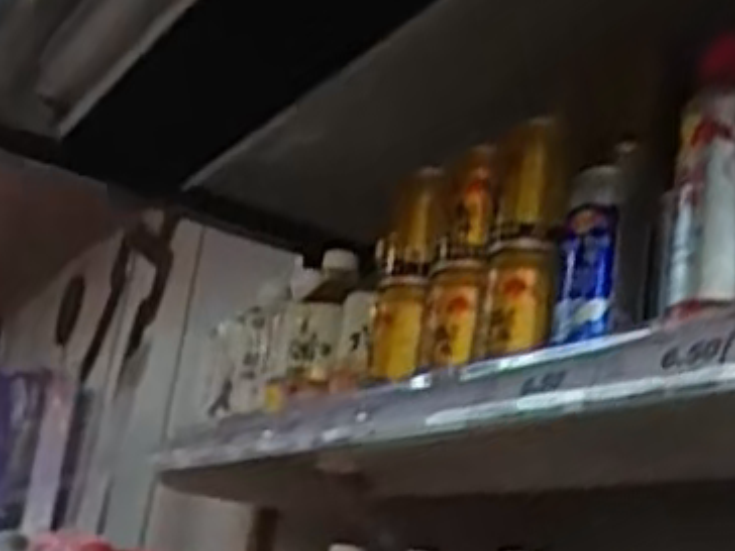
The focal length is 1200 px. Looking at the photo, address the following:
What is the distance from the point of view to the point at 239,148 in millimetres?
1128

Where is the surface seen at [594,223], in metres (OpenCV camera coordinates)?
(0.136, -0.031, 0.710)

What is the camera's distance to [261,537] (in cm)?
132.0

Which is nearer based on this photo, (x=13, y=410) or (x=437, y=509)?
(x=437, y=509)

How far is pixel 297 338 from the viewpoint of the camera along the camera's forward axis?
101.8 centimetres

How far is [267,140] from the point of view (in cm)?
110.3

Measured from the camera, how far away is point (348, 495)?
1.212 metres

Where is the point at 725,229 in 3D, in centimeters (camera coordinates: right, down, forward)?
(18.6, -2.4, 61.2)

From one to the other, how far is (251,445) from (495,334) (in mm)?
307

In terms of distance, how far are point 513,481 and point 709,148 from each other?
0.497 m

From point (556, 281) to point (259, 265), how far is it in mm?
861

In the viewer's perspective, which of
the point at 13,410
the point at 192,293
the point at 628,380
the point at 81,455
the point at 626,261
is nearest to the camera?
the point at 628,380

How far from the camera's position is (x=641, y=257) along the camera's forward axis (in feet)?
2.318

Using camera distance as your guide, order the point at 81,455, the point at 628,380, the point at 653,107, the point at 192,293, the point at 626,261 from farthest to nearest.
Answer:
the point at 192,293 > the point at 81,455 > the point at 653,107 > the point at 626,261 > the point at 628,380

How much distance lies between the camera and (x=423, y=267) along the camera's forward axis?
2.845ft

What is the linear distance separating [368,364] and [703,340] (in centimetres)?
40.0

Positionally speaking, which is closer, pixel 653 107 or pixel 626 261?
pixel 626 261

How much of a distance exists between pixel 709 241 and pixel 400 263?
0.316 m

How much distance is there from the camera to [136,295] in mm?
2201

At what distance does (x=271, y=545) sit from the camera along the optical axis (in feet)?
4.262

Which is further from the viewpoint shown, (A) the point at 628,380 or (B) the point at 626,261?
(B) the point at 626,261

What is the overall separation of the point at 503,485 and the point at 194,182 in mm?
463

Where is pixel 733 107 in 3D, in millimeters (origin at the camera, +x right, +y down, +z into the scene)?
(195, -89, 627)
